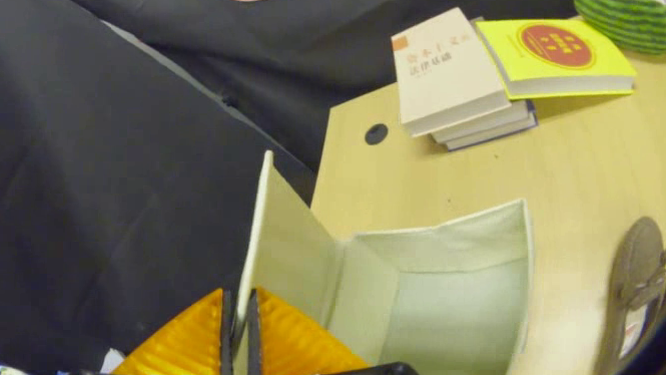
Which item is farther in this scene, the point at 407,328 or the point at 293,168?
the point at 293,168

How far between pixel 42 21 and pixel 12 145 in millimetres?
419

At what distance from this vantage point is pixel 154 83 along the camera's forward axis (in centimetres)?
75.6

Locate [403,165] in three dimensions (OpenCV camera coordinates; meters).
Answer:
(0.136, -0.044, 0.618)

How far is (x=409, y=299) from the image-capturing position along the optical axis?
1.453 ft

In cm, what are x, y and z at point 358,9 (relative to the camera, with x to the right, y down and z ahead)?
(8.7, -44.9, 64.4)

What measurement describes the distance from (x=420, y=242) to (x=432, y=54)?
40.1 centimetres

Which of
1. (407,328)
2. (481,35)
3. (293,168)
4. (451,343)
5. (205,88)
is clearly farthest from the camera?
(293,168)

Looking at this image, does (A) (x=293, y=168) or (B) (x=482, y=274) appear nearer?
(B) (x=482, y=274)

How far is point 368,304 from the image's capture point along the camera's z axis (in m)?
0.377

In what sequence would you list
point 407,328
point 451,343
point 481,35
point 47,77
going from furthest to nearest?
point 47,77 → point 481,35 → point 407,328 → point 451,343

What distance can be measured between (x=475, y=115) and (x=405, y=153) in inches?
7.72

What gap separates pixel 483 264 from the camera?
391 millimetres

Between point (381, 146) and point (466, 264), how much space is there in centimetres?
36.4

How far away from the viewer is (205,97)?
0.863 m

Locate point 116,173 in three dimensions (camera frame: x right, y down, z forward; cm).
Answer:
(-54.1, -3.4, 70.0)

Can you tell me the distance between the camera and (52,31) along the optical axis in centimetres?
53.7

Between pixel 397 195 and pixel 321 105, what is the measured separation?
455 millimetres

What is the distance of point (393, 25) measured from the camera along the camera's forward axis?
0.667 meters

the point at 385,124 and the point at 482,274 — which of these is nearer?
the point at 482,274

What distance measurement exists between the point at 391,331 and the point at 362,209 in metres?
0.273

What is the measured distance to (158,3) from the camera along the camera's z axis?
64.1 cm

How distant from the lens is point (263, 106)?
952mm
